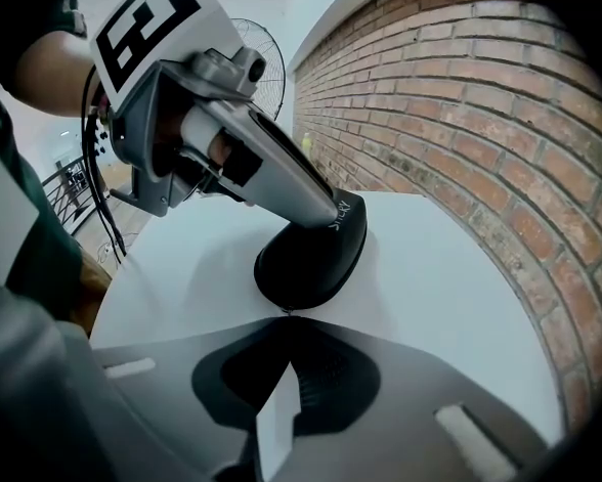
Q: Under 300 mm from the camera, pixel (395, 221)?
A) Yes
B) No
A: A
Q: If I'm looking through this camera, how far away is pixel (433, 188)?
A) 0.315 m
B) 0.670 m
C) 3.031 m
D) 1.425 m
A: A
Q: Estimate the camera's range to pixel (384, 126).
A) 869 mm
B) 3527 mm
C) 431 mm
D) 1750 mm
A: C
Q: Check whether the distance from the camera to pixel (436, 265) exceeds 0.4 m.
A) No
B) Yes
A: A
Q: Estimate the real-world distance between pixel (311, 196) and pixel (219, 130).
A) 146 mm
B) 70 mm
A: B
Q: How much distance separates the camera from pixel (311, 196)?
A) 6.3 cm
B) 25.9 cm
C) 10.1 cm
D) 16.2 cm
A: C
